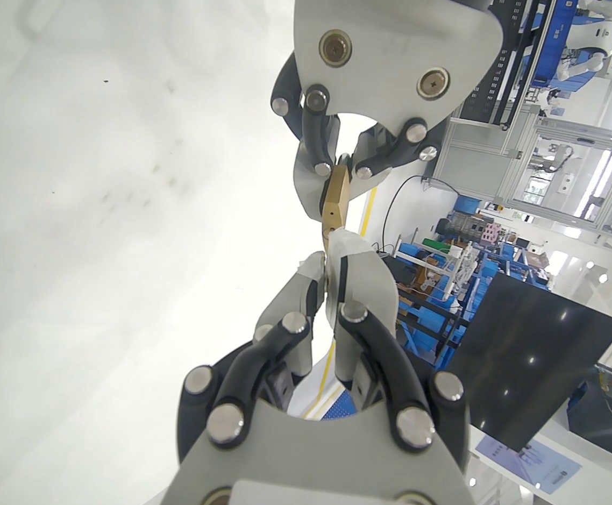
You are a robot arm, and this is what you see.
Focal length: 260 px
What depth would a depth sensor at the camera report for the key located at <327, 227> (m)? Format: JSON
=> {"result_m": 0.15}
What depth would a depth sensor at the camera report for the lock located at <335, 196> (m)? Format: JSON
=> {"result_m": 0.14}
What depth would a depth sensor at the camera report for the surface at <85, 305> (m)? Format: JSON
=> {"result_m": 0.21}
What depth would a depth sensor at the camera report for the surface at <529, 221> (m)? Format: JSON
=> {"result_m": 4.97}
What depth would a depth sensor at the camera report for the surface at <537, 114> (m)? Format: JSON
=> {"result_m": 2.15}
